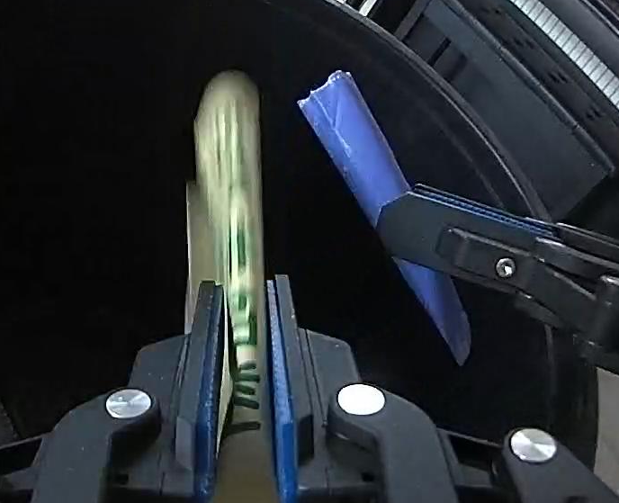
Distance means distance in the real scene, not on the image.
Straight-line distance, the spot at (245, 11) to the spot at (494, 35): 134.5 cm.
Between the spot at (582, 94) and the spot at (245, 11), the one that comes first in depth is the spot at (245, 11).
The depth of the spot at (417, 129) is 29.3 cm.
Measured from the camera, the closer of the spot at (327, 480) and the spot at (494, 35) is the spot at (327, 480).
The range from the camera to the spot at (522, 73) is 133.9 cm.
The estimated distance from the spot at (327, 480) to the spot at (228, 15) is 23.5 cm.
In camera coordinates, the spot at (228, 15) has a depth of 25.3 cm.
